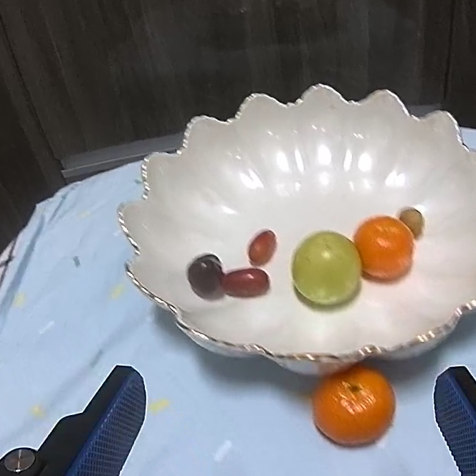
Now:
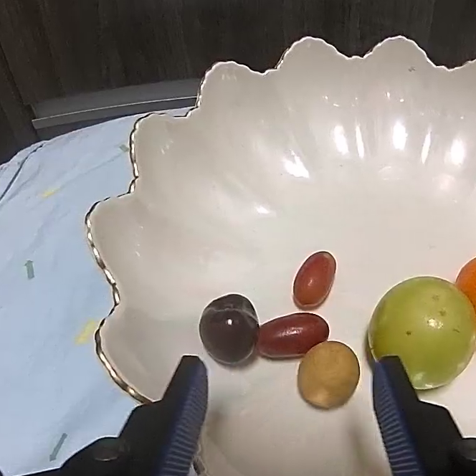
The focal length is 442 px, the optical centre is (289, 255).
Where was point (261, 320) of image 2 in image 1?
[225, 271]
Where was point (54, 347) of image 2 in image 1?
[96, 303]
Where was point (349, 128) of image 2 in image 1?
[288, 152]
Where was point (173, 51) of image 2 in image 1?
[170, 110]
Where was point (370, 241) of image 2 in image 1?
[303, 225]
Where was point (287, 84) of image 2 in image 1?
[244, 127]
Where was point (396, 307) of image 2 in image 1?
[303, 250]
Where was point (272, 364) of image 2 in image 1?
[234, 298]
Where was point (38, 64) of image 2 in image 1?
[66, 125]
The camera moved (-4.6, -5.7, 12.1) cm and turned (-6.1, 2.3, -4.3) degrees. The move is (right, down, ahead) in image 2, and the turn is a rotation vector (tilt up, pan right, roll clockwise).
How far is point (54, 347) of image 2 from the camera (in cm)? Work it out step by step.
Same point in image 1: (96, 303)
Lens distortion: too large to triangulate
Depth ≈ 20.6 cm
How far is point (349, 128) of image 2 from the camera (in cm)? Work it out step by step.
Same point in image 1: (288, 152)
Lens distortion: too large to triangulate
Depth ≈ 27.3 cm
